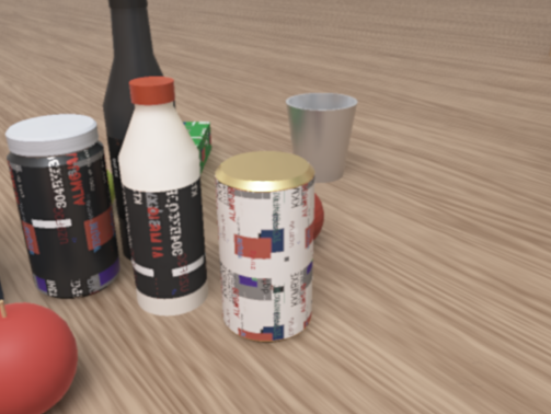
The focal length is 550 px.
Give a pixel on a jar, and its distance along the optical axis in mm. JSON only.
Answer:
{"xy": [64, 204], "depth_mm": 397}

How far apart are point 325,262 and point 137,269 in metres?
0.167

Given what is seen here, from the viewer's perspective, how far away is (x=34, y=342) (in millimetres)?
300

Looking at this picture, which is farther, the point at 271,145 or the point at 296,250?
the point at 271,145

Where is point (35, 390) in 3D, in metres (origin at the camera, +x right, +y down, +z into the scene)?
(-0.131, 0.100, 0.297)

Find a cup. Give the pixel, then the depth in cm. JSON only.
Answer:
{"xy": [322, 131], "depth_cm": 61.8}

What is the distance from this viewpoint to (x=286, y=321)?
1.243 feet

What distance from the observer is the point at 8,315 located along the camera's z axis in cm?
30.9

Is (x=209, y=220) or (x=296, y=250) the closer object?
(x=296, y=250)

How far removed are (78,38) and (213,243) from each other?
1567mm

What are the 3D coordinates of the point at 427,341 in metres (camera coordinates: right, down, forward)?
(0.106, 0.094, 0.390)

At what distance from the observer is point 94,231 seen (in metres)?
0.420

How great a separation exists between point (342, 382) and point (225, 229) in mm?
123

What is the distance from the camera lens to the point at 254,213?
341 millimetres

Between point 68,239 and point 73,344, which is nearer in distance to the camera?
point 73,344

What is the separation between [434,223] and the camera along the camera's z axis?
554mm

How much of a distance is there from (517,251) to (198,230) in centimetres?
29.2

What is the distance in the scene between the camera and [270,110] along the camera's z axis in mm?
958

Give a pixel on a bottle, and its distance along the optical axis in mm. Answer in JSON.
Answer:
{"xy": [163, 203], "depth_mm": 378}

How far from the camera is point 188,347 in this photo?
0.383m

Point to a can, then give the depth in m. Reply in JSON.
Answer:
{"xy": [265, 243], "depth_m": 0.350}
